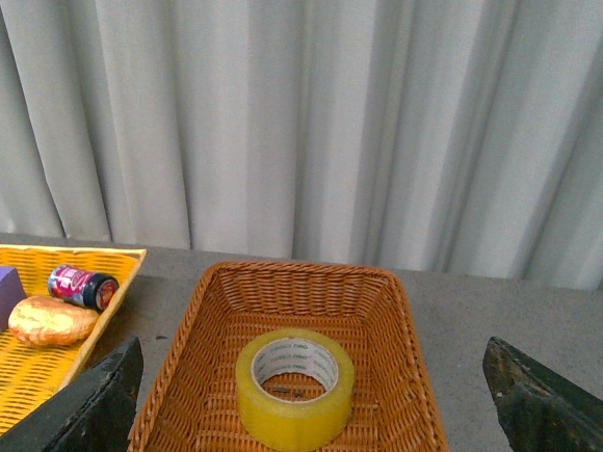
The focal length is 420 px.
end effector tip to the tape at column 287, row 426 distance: 27.7 cm
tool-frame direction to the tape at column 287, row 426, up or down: down
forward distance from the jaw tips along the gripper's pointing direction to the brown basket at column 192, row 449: 15.3 cm
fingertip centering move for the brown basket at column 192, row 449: 7.8 cm to the left, then 26.2 cm down
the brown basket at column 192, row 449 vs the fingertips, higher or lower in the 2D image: lower
